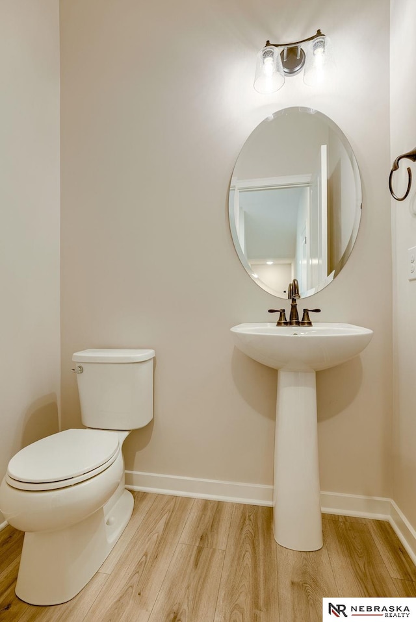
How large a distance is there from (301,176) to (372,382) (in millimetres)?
1001

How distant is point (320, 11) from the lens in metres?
1.50

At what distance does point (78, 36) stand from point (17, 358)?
5.60 feet

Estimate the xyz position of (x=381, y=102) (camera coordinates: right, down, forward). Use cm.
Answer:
(76, -92, 145)

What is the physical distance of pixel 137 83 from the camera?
66.6 inches

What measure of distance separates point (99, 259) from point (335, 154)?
4.15 ft

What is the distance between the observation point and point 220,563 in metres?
1.21

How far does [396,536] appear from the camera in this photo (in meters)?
1.34

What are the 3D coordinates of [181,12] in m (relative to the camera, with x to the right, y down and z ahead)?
(-0.13, -1.48, 1.64)

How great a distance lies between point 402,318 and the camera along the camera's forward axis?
1.36 m

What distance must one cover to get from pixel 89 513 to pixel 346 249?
56.3 inches

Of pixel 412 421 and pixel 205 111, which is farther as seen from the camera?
pixel 205 111

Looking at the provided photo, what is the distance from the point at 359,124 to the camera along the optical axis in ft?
4.84

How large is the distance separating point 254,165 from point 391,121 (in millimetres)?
606

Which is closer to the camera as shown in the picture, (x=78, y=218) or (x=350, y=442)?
(x=350, y=442)

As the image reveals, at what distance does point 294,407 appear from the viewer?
1.29 m

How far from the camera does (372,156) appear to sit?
1.47 metres

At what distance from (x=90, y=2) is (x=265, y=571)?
274cm

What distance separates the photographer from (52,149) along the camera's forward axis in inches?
68.6

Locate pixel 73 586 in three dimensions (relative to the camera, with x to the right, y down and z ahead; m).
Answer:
(-0.44, 0.89, 1.07)

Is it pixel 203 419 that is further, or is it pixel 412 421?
pixel 203 419
